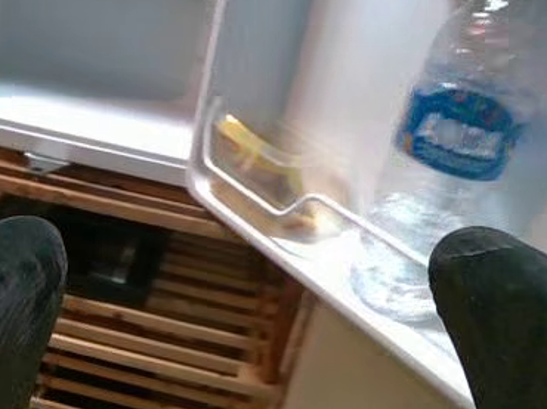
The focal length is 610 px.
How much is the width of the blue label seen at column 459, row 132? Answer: 0.053 m
